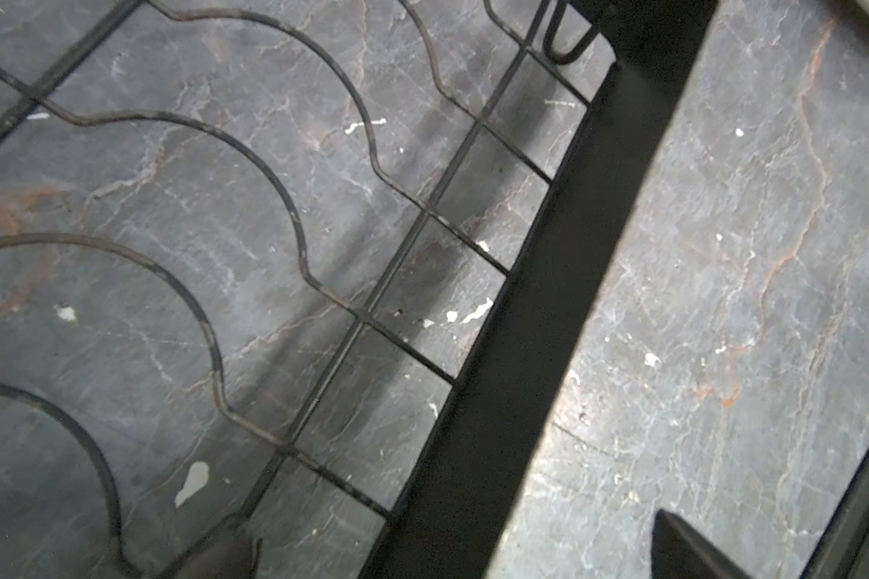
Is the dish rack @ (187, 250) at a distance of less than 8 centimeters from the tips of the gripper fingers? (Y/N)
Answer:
N
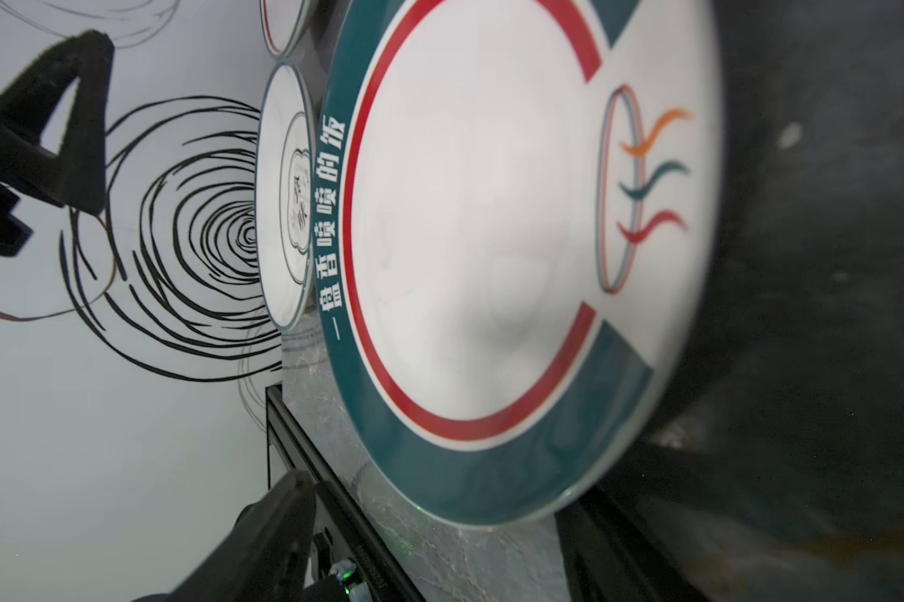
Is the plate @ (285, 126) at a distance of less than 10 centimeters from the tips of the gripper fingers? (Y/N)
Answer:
N
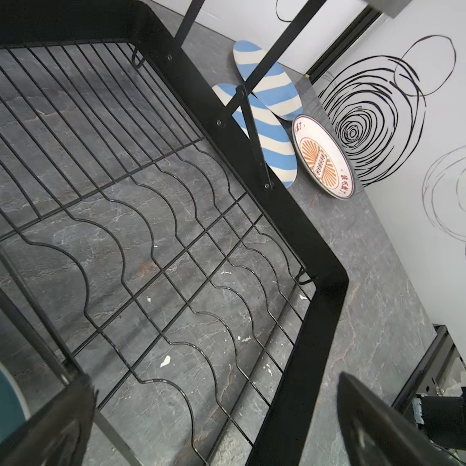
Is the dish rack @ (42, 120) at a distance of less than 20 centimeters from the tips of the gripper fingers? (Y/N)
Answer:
N
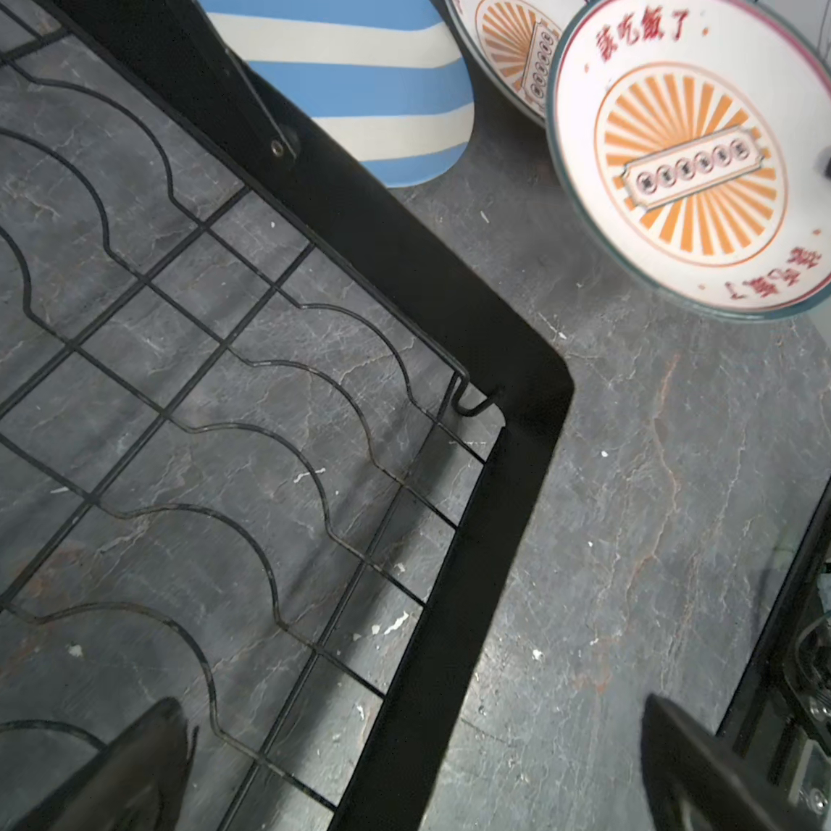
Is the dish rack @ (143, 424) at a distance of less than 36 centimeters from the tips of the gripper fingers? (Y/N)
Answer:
Y
